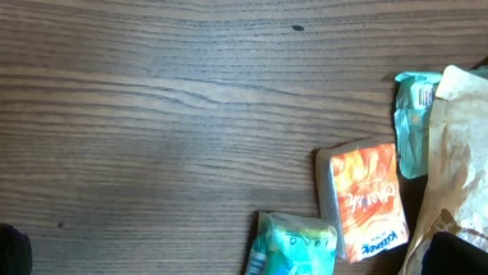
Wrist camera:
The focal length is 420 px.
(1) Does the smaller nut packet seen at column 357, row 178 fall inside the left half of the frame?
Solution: No
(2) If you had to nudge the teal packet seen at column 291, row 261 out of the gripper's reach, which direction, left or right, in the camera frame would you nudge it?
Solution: Right
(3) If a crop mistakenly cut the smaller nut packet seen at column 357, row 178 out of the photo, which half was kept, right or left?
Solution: Left
